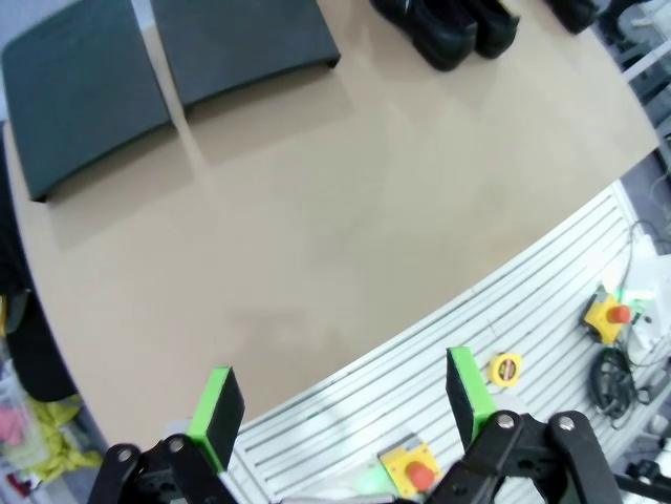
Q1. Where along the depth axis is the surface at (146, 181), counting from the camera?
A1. 0.452 metres.

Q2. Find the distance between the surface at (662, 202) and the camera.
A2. 1.859 metres.

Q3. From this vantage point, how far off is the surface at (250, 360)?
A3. 0.441 metres.

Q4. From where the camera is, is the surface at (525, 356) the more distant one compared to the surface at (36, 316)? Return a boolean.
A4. False

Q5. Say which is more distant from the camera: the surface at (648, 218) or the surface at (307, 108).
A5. The surface at (648, 218).

